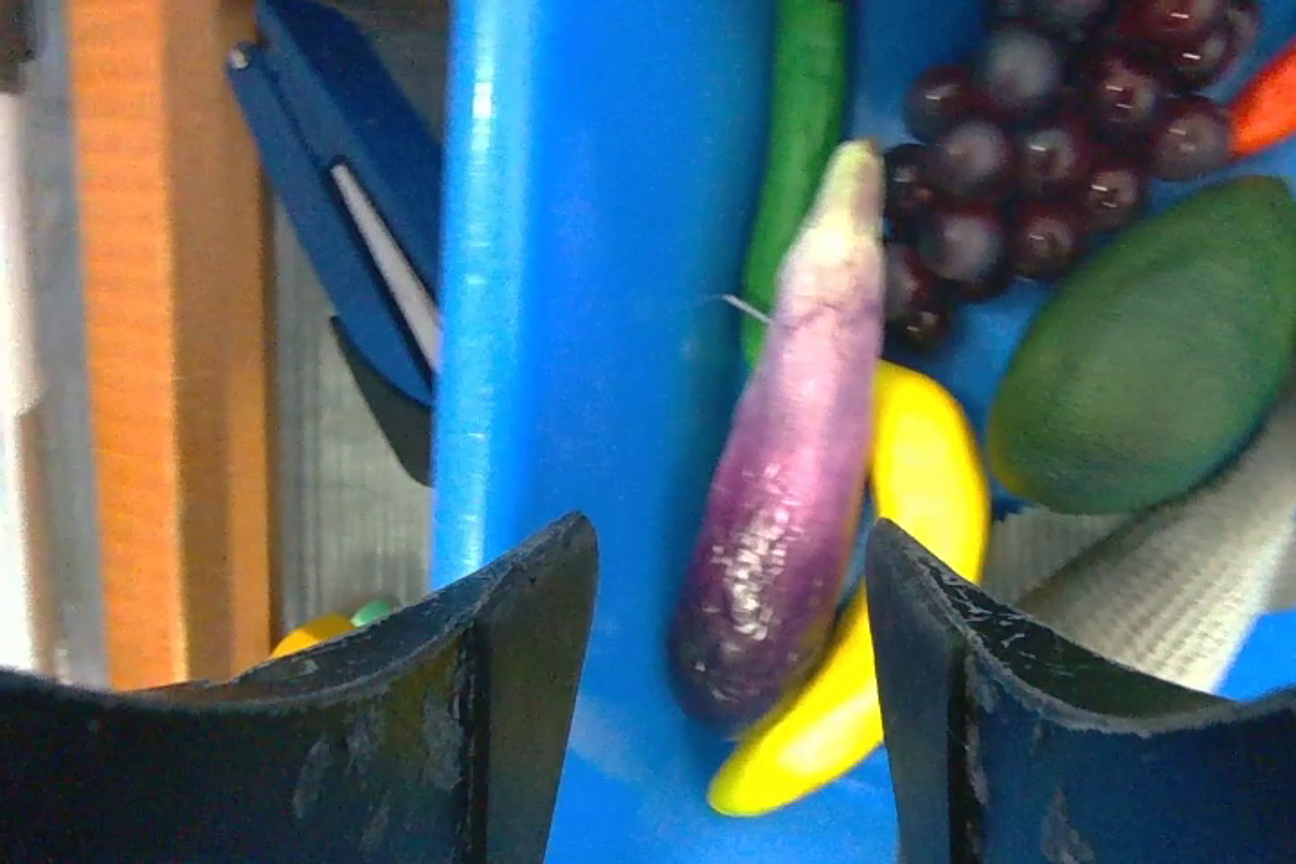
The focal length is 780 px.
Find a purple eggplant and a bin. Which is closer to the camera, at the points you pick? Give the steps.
Purple eggplant: pixel (760, 589), depth ≈ 20.6 cm
Bin: pixel (607, 125), depth ≈ 15.4 cm
Comparison: 15.4 < 20.6
Closer: bin
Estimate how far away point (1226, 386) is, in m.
0.175
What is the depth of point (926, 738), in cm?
9.5
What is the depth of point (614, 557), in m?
0.191
